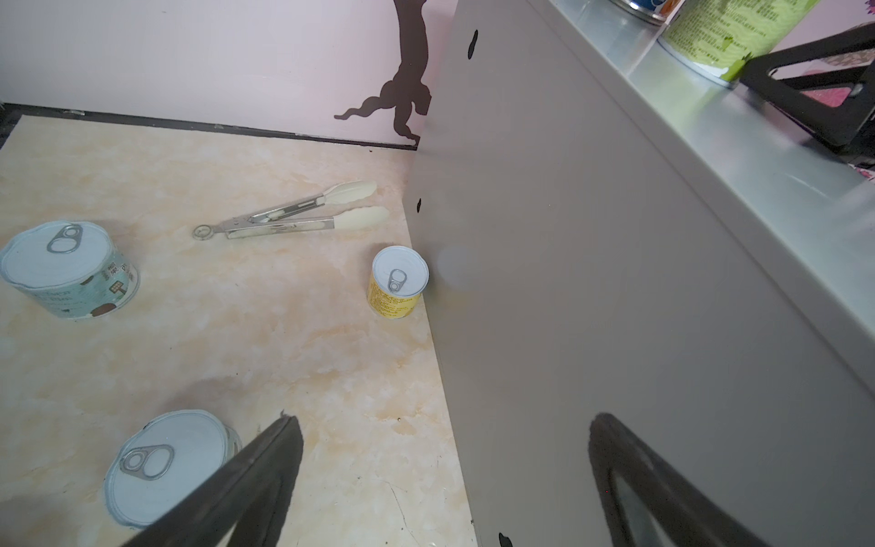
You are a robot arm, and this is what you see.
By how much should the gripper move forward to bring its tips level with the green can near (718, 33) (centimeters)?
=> 20.4 centimeters
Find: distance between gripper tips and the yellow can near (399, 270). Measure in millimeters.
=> 312 millimeters
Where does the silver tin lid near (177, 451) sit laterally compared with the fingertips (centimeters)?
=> Left: 20.7 centimeters
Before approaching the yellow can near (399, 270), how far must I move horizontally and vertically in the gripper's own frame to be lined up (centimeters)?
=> Left: 5.2 centimeters; down: 10.2 centimeters
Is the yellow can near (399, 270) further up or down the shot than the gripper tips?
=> Up
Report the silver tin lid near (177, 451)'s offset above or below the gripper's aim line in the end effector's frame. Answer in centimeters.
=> Down: 14.6 centimeters
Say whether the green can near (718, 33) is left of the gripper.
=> No
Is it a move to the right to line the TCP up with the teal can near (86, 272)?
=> No
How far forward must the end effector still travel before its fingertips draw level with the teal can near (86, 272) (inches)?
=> 7.7 inches
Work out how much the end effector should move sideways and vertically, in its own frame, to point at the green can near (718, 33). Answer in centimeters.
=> Right: 20.5 centimeters; up: 12.6 centimeters
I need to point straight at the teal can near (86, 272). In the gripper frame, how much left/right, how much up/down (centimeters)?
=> Left: 33.2 centimeters; down: 5.1 centimeters
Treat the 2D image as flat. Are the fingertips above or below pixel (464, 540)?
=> Above
